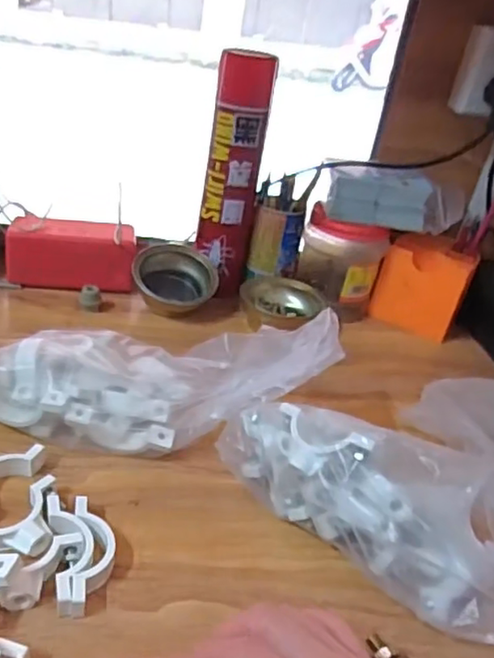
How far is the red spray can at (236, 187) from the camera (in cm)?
71.1
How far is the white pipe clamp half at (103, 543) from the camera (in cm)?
41.6
